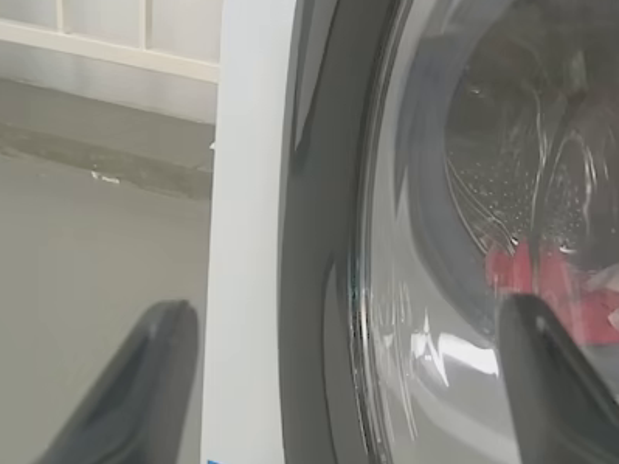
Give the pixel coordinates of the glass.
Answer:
[612,300]

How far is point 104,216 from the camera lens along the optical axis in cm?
135.6

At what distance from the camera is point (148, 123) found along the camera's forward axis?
1.495 metres

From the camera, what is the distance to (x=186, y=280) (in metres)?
1.178

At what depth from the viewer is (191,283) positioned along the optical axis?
1172 millimetres

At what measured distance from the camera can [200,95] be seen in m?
1.493

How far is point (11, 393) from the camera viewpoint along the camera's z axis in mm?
920

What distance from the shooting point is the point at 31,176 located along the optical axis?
1476mm

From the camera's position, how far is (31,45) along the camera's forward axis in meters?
1.477

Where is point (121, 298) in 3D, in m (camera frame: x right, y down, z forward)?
(-0.273, 0.100, 1.117)

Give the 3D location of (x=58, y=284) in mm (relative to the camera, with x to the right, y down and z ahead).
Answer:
(-372, 80, 1139)
